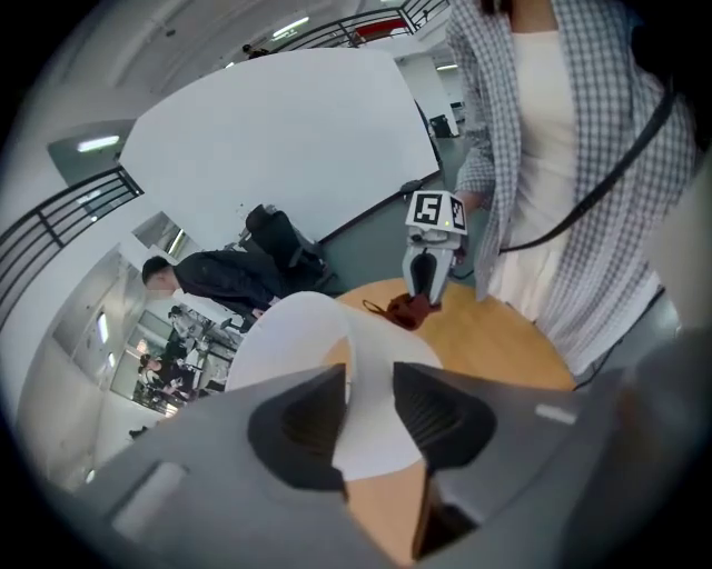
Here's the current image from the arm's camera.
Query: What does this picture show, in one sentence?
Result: A fisheye view past a gripper's dark jaws shows a pale, curved sheet-like object in front, with a second marker-topped gripper touching a small dark-red item on a round table.
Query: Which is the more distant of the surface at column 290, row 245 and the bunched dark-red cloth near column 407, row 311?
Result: The surface at column 290, row 245.
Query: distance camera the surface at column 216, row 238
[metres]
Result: 2.03 m.
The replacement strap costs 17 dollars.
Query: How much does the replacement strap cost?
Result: The replacement strap costs 17 dollars.
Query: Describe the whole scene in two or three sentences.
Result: A gripper with dark jaws is in the foreground by a white curved object, above a round wooden-looking table. Across the table, a person in a checked shirt over a white garment stands next to another gripper topped with black-and-white markers, which is at a dark-red item. Behind them are a large white board or wall, a person in dark clothes leaning forward, and more people and equipment in a bright indoor space with railings.
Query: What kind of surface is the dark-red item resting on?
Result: A round, wood-coloured table
